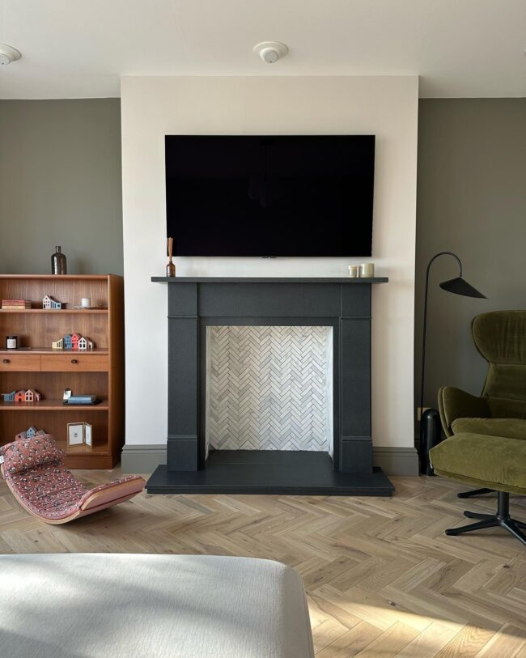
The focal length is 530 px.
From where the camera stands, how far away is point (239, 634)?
2.82 feet

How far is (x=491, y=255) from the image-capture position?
12.6ft

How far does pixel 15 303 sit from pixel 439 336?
9.88 ft

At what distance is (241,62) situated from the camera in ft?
10.8

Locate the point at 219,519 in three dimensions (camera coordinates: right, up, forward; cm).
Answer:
(-23, -100, 279)

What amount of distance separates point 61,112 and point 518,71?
124 inches

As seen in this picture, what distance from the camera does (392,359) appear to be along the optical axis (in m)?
3.53

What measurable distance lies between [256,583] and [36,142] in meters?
3.84

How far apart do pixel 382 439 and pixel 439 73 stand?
2.41 m

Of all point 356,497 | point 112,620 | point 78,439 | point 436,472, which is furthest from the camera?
point 78,439

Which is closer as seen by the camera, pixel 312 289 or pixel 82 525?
pixel 82 525

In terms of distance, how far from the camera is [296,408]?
12.5 ft

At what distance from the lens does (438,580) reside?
216 cm

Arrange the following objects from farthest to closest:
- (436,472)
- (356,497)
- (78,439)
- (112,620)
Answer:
(78,439) → (356,497) → (436,472) → (112,620)

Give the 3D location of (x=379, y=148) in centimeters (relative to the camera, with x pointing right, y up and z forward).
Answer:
(76, 119, 349)

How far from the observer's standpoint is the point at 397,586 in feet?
6.95

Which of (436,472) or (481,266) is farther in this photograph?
(481,266)

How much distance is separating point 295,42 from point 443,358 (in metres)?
2.33

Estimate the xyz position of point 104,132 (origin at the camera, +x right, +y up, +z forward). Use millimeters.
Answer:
(-1165, 1448, 3912)

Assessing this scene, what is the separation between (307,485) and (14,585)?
7.68 feet

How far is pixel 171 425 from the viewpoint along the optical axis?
343 centimetres

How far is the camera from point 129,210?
353cm

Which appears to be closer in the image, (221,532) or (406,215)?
(221,532)
